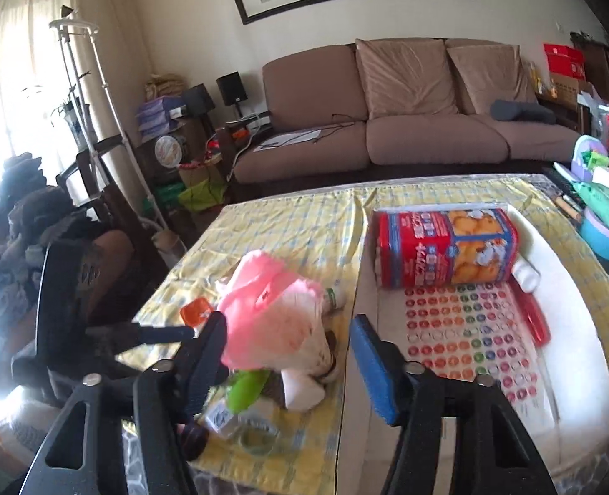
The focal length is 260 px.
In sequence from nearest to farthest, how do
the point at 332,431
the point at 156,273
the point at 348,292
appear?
1. the point at 332,431
2. the point at 348,292
3. the point at 156,273

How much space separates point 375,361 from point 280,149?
1.077m

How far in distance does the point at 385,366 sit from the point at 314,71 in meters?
1.639

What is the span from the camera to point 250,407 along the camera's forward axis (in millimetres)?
181

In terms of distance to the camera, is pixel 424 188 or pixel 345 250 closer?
pixel 345 250

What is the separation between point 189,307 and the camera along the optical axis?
1.054ft

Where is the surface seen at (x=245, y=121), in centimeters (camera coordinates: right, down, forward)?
(-29.7, -65.5, 119.9)

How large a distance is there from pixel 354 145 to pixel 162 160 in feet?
4.356

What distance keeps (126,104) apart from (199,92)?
1.866 ft

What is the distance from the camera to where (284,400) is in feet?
0.627

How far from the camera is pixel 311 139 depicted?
104.8 cm

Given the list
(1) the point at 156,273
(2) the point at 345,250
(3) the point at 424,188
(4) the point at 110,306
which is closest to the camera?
(2) the point at 345,250

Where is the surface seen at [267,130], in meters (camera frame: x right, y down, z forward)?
(-0.216, -0.712, 1.438)

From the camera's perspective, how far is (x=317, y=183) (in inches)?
41.61

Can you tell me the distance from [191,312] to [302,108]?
1439 mm

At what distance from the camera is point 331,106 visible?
1342mm

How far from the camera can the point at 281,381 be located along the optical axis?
0.209m

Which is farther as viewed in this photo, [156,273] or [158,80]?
[158,80]

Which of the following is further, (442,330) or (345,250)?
(345,250)

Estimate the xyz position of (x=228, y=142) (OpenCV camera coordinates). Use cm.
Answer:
(-35.2, -49.6, 110.7)

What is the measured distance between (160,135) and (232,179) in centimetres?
82.4

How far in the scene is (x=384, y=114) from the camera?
3.962 feet

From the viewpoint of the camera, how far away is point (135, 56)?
4.137 ft
